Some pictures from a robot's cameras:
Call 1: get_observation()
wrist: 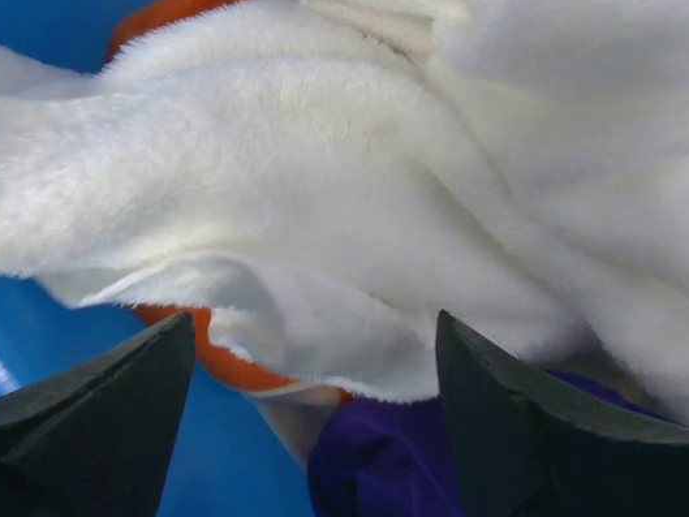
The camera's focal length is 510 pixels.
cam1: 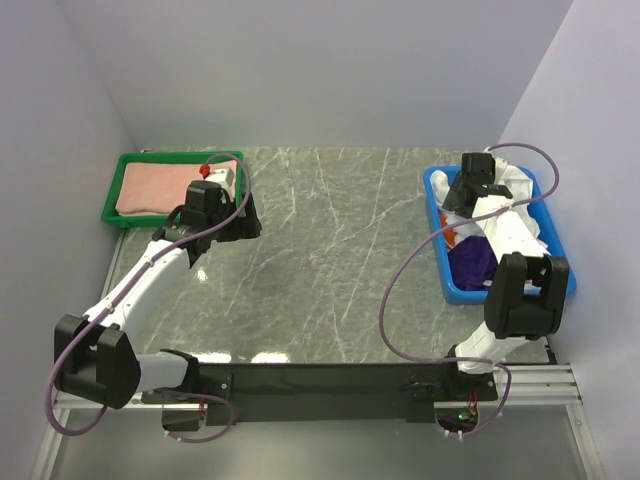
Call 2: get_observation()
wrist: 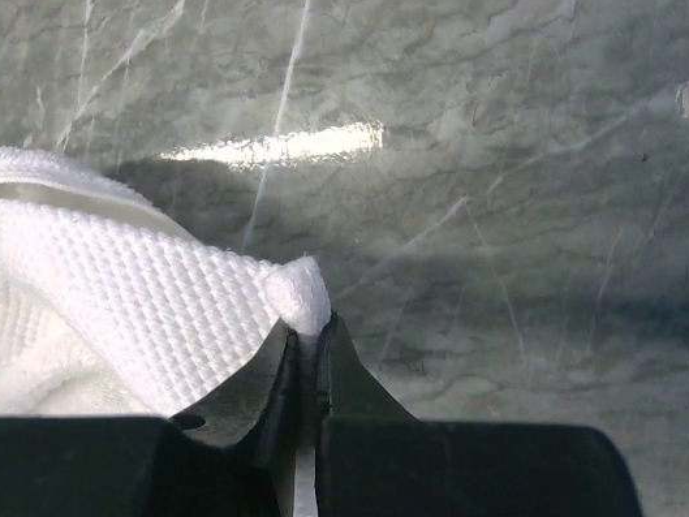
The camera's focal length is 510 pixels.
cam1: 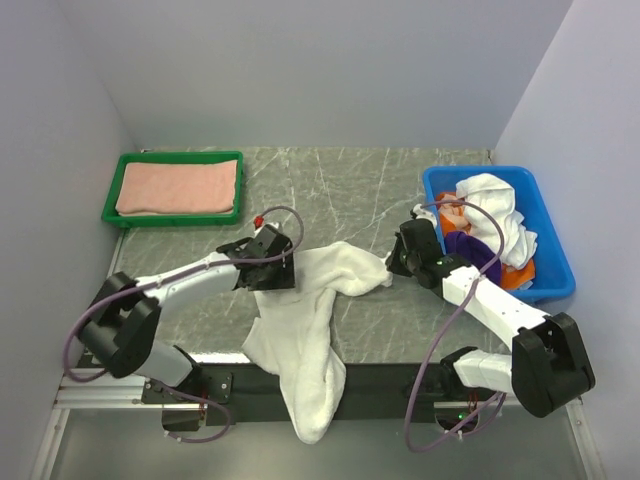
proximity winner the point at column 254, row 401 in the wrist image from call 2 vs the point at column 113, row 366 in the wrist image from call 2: point at column 254, row 401 in the wrist image from call 2
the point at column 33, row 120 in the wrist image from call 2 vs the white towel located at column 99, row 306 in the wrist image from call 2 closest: white towel located at column 99, row 306 in the wrist image from call 2
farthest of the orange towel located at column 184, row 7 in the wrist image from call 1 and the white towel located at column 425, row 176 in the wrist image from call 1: orange towel
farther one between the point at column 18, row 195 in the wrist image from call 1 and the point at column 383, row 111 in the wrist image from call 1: point at column 383, row 111 in the wrist image from call 1
